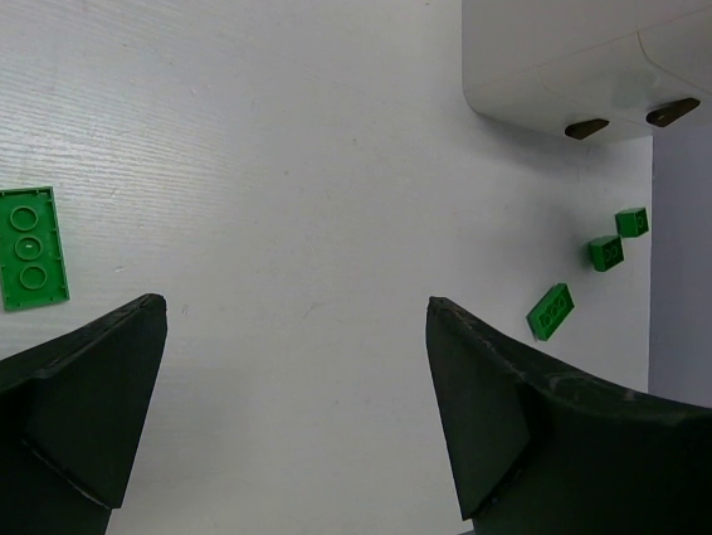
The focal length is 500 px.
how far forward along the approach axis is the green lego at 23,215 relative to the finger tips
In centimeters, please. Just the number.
10.1
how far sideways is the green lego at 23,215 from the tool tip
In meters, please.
left: 0.152
